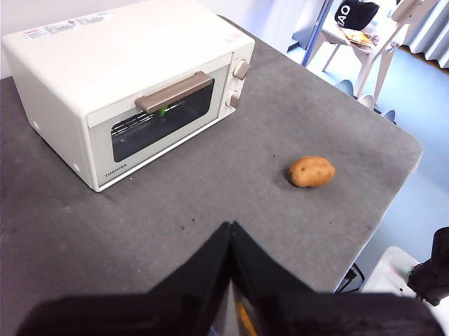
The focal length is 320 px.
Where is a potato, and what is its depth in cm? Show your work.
Position in the image: (311, 171)
Edges: (289, 171), (334, 171)
Apparent span = 334 - 289 = 45 px
Actual span ≈ 9.1 cm
Distance from the camera = focal length * actual span / apparent span = 320 * 9.1 / 45 = 64.7 cm
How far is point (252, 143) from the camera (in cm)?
71.9
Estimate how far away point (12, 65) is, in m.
0.477
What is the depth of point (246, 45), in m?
0.586
